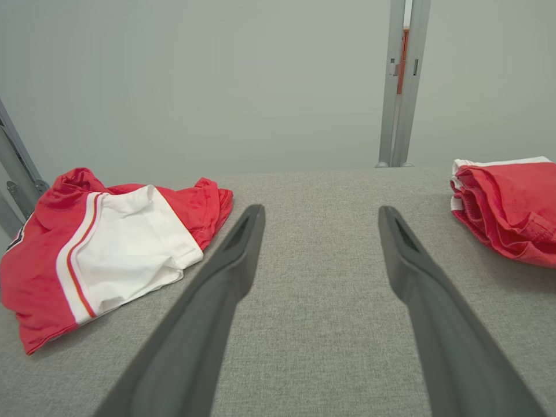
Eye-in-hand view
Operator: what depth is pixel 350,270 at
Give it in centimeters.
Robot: 26 centimeters.
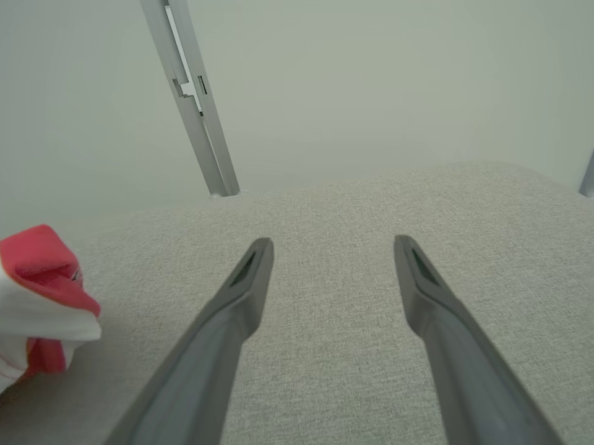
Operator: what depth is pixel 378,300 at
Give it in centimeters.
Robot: 23 centimeters.
